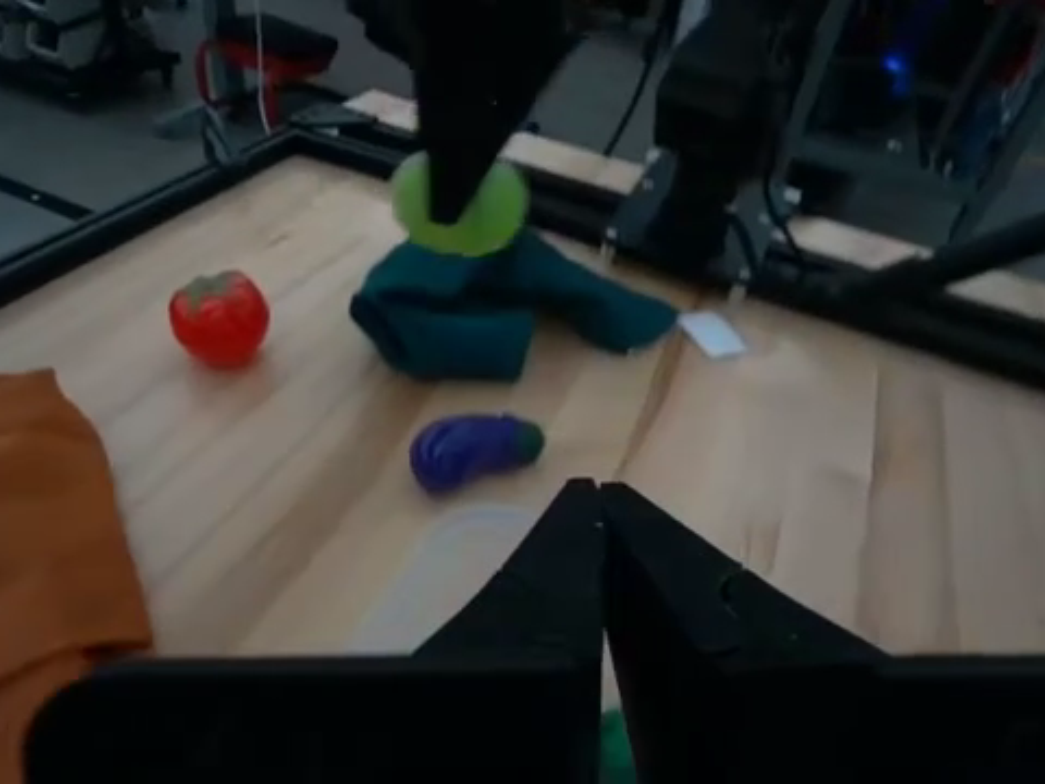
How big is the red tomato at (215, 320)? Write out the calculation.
Physical size ≈ 5.4 cm
Edges: (168, 320), (268, 320)
Size in the image = 268 - 168 = 100 px
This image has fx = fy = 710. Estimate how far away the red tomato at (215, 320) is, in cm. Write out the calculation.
Depth = focal length × physical size / size in the image = 710 × 5.4 / 100 = 38.3 cm
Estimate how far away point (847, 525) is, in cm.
39.1
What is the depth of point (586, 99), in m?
3.461
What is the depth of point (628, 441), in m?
0.420
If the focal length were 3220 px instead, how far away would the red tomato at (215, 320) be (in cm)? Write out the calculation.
Depth = focal length × physical size / size in the image = 3220 × 5.4 / 100 = 173.9 cm
